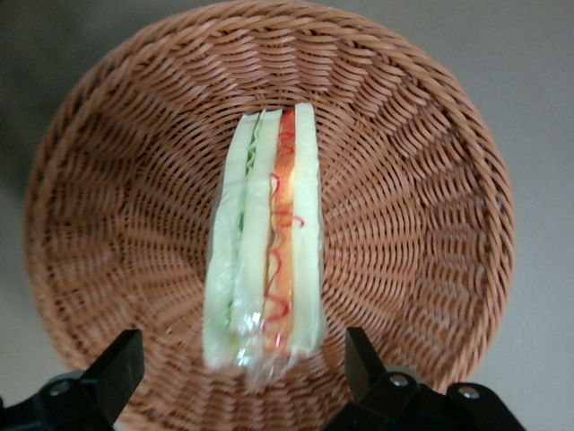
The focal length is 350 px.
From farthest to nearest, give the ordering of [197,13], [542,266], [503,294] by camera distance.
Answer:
1. [542,266]
2. [503,294]
3. [197,13]

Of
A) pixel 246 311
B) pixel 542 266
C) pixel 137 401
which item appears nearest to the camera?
pixel 246 311

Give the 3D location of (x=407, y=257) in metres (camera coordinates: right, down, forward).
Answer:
(0.084, 0.026, 0.248)

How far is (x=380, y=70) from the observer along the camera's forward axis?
0.643 feet

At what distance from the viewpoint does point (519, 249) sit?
0.264m

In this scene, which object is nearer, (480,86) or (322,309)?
(322,309)

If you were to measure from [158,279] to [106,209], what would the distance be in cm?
6.0

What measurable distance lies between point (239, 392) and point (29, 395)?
17.6cm

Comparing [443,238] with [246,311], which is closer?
[246,311]

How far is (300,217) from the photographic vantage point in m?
0.168

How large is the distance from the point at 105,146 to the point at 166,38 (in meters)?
0.076

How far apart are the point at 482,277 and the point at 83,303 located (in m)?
0.254

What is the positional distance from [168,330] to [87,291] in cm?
6.4

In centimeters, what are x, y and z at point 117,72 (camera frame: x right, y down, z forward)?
(-9.2, -7.9, 18.4)

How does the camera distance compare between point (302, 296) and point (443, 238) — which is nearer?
point (302, 296)

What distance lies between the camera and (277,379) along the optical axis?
26.8cm

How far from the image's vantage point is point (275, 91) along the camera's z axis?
0.226 m

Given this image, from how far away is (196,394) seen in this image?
0.253m

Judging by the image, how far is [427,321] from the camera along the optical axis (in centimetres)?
24.1

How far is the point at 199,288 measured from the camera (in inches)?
10.00

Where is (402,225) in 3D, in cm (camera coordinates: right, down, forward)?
(7.9, 0.4, 24.3)

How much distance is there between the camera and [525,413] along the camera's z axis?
293 mm

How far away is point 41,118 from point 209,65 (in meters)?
0.133
